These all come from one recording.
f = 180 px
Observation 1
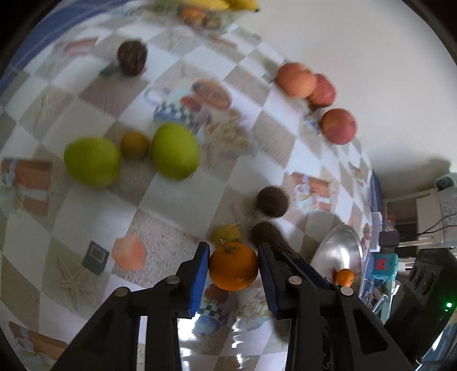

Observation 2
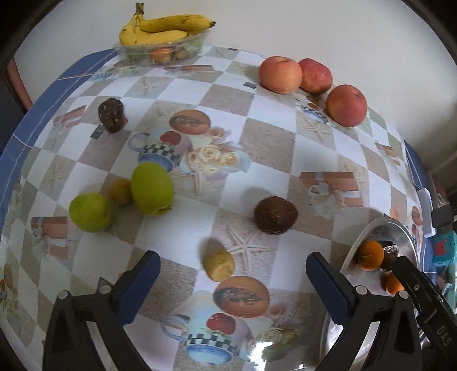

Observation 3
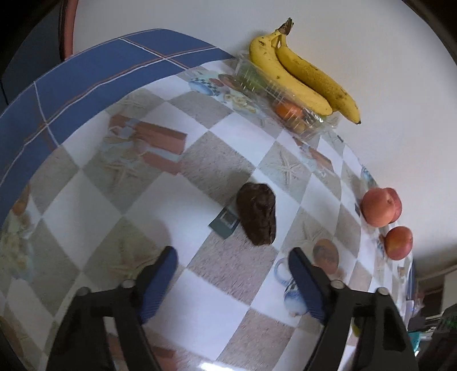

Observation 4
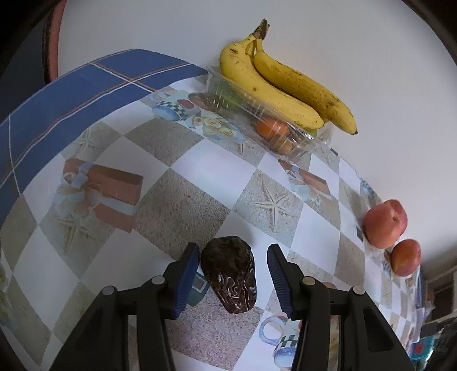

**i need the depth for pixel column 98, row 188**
11.8 cm

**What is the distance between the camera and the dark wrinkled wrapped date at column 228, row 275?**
10.0 cm

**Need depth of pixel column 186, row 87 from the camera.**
23.3 cm

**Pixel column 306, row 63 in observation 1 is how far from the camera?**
30.0 cm

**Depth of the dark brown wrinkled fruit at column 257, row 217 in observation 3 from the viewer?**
14.1 cm

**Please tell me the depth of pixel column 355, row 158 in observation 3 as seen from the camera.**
32.3 cm

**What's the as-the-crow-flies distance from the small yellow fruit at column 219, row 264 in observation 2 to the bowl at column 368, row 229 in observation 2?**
16.7 cm

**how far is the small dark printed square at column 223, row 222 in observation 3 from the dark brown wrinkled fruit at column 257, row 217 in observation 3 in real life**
3.2 cm

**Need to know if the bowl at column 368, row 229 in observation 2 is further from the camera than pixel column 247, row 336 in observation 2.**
Yes

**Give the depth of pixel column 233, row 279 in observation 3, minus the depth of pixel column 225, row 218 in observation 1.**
-3.4 cm

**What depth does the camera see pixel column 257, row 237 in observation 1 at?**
16.8 cm

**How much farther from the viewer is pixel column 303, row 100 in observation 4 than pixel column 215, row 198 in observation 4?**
4.4 cm

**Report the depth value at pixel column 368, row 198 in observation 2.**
19.8 cm

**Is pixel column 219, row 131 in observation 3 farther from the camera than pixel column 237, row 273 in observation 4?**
Yes

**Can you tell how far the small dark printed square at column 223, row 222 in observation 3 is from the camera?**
15.5 cm

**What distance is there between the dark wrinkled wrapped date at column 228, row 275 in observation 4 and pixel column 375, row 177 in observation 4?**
38.5 cm

